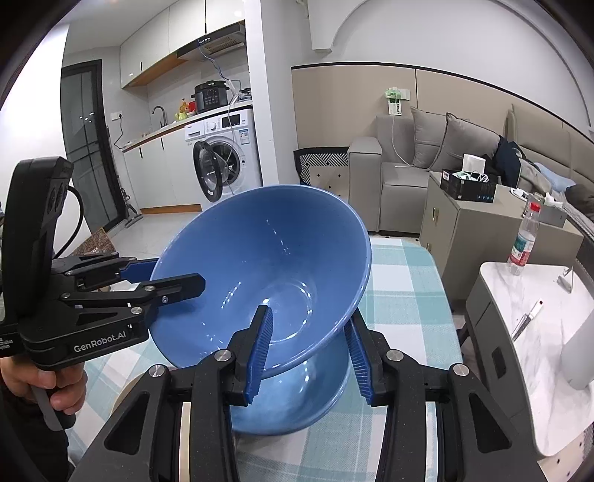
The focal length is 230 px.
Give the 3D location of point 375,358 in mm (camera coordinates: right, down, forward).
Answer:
(25, 38, 77)

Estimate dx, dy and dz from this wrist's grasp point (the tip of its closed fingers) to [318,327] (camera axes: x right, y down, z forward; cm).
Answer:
(0.6, 1.3, 2.4)

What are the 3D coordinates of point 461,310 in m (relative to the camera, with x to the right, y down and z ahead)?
(0.692, 0.241, 0.833)

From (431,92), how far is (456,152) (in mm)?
719

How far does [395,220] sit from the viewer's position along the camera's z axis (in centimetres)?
127.2

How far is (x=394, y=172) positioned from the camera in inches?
51.01

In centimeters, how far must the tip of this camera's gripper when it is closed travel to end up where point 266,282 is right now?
9.1

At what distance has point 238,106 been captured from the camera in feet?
4.261

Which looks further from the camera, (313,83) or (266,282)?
(313,83)

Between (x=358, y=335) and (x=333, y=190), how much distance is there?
205.9cm

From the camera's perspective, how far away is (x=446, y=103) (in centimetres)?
128.5

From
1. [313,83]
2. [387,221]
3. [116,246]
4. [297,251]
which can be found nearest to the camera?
[297,251]

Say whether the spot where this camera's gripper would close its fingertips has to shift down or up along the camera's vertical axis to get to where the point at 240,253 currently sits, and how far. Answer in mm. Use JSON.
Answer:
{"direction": "up", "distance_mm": 40}

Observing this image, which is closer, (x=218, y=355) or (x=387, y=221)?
(x=218, y=355)

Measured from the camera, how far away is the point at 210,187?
61.90 inches

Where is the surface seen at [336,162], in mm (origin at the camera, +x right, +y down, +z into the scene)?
(253, -830, 1875)

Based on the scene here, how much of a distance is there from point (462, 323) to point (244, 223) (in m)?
0.974

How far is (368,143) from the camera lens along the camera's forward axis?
4.451 feet

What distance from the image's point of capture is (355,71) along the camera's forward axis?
1350 mm

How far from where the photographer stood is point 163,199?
2030 millimetres

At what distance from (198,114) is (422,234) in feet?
5.828

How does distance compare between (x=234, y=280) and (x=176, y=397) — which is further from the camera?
(x=234, y=280)

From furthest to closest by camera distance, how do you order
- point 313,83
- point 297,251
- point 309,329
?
point 313,83, point 297,251, point 309,329

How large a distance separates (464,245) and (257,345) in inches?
29.60

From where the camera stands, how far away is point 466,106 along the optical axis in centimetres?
122.8

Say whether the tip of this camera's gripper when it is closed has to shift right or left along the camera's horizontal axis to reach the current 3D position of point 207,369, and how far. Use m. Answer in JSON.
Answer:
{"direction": "left", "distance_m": 0.037}

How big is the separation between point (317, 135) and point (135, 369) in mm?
2010
